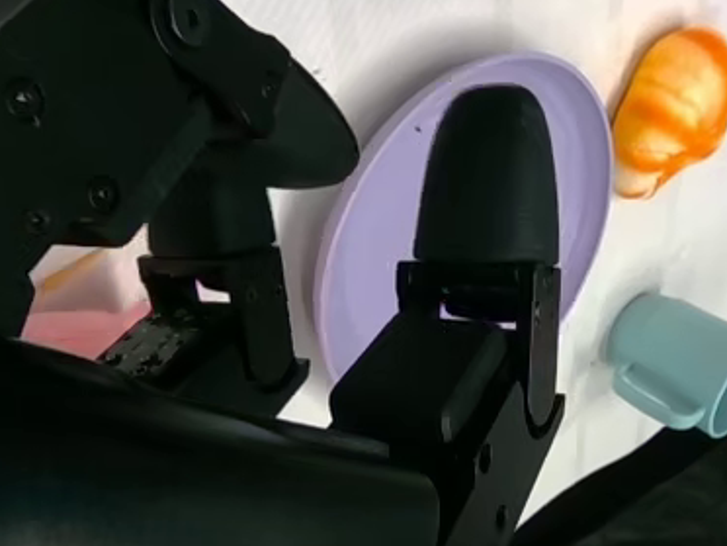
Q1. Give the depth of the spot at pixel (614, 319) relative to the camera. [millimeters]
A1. roughly 541 millimeters

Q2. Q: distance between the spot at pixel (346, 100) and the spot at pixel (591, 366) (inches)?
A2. roughly 12.5 inches

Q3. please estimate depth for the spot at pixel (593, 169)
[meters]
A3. roughly 0.417 meters

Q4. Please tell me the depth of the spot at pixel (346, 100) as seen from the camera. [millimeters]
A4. roughly 323 millimeters

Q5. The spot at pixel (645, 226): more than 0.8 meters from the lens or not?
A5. no

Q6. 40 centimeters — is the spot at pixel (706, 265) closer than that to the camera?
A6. no

